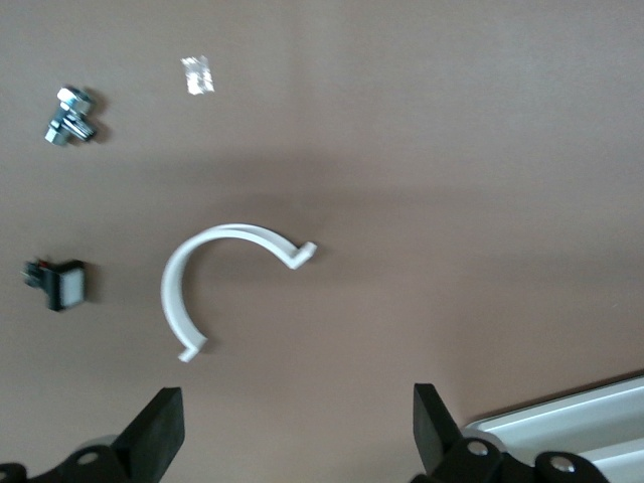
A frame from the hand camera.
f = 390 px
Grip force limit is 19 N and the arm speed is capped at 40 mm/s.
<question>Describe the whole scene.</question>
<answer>A few small items lie spread out on a plain brownish-grey surface, including a curved piece, a shiny metal fitting, a small dark block-like part and a crinkled silvery scrap. Dark gripper parts reach in from the bottom, and part of a pale container shows in the lower right corner.</answer>
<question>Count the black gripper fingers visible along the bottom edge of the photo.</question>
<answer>Two gripper fingers.</answer>
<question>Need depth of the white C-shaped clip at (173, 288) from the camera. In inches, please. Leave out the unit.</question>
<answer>16</answer>
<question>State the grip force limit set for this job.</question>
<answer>The grip force limit is 19 N.</answer>
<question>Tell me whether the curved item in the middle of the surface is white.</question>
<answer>Yes, the curved item is white.</answer>
